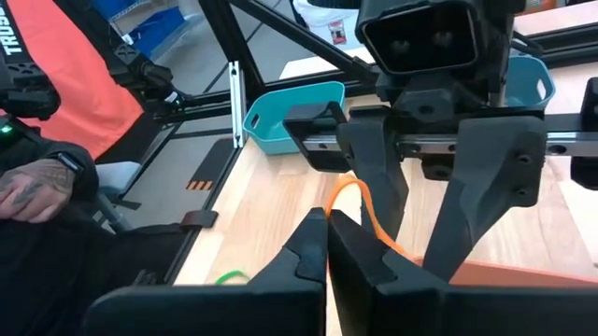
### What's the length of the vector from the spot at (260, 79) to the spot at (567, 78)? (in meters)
Roughly 0.457 m in a straight line.

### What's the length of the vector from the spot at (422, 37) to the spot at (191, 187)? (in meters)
Roughly 1.826 m in a straight line.

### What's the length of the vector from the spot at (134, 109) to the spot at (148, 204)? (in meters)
Roughly 0.781 m in a straight line.

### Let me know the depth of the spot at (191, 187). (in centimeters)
Looks like 180.8 cm.

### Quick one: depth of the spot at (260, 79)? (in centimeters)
55.1 cm.

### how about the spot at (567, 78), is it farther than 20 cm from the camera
yep

